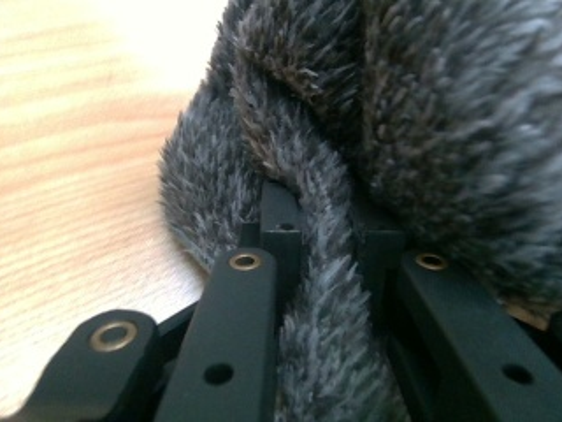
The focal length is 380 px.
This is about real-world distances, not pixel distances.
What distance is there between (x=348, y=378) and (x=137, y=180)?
11.5 cm

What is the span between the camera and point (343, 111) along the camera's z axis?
3.43 inches

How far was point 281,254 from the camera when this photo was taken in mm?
84

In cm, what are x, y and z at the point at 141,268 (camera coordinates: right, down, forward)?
(-5.0, 2.0, 13.7)

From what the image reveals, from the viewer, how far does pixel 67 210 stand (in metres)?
0.144

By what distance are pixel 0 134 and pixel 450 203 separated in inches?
6.78

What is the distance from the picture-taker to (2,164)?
15.0cm

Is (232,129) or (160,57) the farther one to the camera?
(160,57)

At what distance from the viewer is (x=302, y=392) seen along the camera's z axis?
7.5 cm

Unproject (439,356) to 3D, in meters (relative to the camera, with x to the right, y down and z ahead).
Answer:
(0.025, 0.023, 0.059)

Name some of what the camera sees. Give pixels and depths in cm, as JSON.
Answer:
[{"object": "grey fur", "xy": [462, 132], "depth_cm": 6.1}]

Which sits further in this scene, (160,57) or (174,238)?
(160,57)

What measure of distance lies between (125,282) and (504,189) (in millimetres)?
120

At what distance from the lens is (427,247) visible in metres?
0.081

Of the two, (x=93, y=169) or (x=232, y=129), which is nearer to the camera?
(x=232, y=129)

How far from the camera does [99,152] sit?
6.23 inches

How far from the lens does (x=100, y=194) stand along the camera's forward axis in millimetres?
149

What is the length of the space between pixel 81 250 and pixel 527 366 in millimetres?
137
